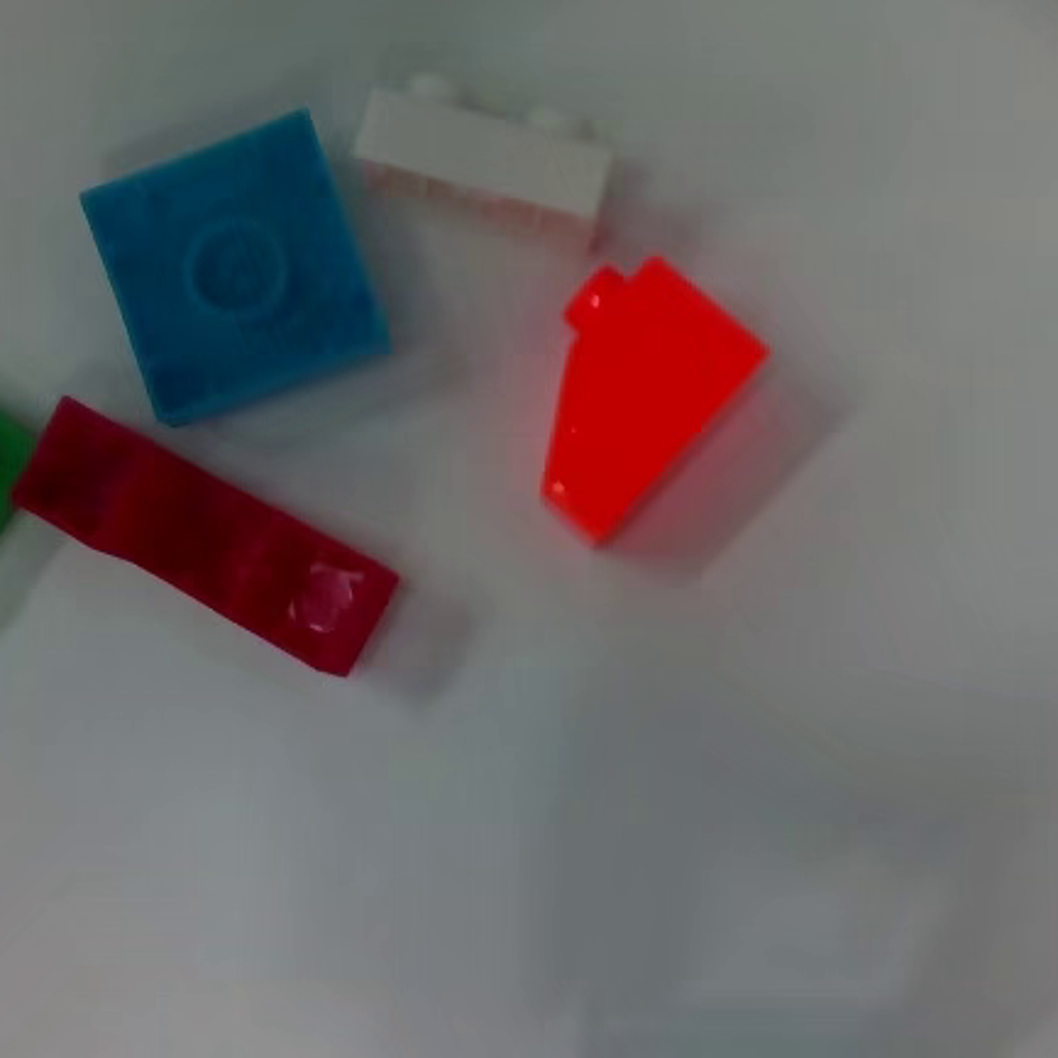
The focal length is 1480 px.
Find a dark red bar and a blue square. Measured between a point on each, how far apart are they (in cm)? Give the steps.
Dark red bar: at (98, 482), depth ≈ 19.2 cm
Blue square: at (228, 245), depth ≈ 19.1 cm
Offset across the image ≈ 3.5 cm
Depth offset = 19.2 − 19.1 = 0.1 cm
Distance = √(offset across the image² + depth offset²) = √(3.5² + 0.1²) = 3.5 cm
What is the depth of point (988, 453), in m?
0.19
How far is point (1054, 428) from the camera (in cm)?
19.2
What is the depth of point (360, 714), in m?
0.19
